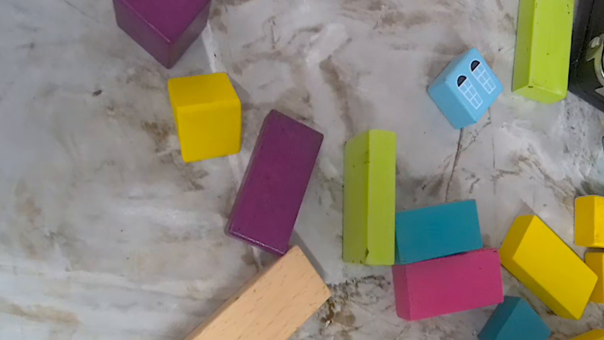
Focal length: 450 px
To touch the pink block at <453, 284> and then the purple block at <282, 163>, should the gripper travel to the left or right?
left
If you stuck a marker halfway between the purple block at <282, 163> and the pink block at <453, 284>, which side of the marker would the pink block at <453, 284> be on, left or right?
right
